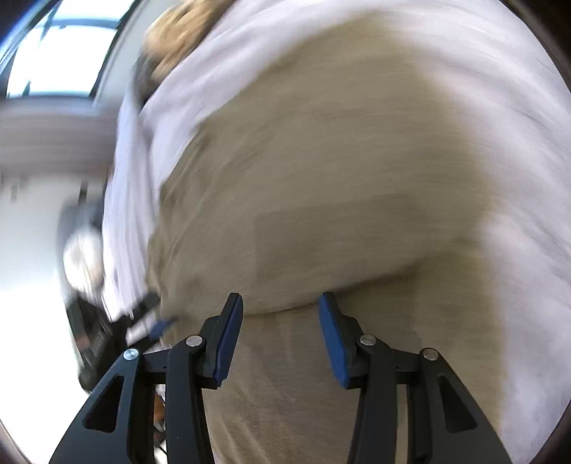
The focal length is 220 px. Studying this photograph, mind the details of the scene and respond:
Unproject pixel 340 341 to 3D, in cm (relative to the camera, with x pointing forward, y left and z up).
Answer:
(7.6, -2.2, -3.7)

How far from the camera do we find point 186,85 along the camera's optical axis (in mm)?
232

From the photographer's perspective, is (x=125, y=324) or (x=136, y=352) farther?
(x=125, y=324)

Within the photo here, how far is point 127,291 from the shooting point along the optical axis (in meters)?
0.503

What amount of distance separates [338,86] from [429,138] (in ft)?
0.206

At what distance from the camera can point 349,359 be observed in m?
0.068

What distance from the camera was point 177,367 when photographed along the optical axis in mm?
61

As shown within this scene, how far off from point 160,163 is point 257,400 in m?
0.376

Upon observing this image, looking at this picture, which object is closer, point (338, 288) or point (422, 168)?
point (422, 168)

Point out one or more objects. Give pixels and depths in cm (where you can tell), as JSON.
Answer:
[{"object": "round cushion", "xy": [84, 257]}, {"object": "window", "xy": [54, 46]}, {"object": "sweater", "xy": [321, 178], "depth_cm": 11.4}]

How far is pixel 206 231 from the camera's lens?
0.654 ft

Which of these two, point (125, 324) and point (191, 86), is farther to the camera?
point (191, 86)

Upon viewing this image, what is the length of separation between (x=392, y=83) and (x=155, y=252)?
368 millimetres

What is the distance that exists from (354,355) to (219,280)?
141mm

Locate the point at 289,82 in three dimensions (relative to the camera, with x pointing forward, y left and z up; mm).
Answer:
(127, -6, 116)

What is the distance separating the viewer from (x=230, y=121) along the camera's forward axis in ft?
0.563

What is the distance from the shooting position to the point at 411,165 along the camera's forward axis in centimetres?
8.2

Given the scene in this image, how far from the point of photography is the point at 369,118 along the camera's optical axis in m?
0.093
